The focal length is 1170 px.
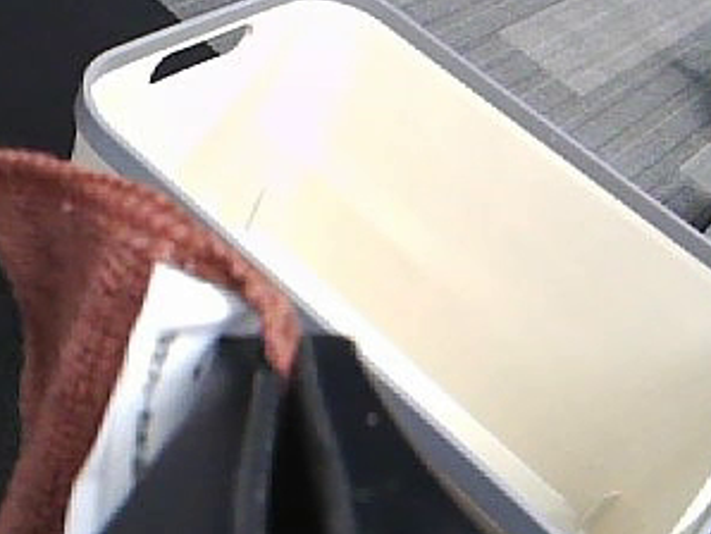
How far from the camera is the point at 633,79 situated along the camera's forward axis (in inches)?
105.66

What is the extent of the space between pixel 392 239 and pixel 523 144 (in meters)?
0.122

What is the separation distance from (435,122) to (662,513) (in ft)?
0.852

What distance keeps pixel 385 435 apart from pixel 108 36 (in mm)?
879

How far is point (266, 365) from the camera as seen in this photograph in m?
0.110

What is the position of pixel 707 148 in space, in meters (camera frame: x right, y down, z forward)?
(0.757, -0.259, 2.598)

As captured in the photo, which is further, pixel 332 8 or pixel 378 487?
pixel 332 8

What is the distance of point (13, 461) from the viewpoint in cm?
64.9

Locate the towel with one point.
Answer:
(77,284)

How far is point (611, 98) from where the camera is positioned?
2596 millimetres

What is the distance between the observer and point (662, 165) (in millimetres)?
2489

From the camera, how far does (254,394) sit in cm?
10.3

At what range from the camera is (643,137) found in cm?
253.4

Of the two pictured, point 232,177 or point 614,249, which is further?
point 232,177

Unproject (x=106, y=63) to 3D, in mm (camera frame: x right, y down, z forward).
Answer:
(-127, -103, 584)

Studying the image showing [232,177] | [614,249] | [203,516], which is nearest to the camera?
[203,516]

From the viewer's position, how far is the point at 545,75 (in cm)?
256.3

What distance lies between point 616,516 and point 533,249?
6.27 inches
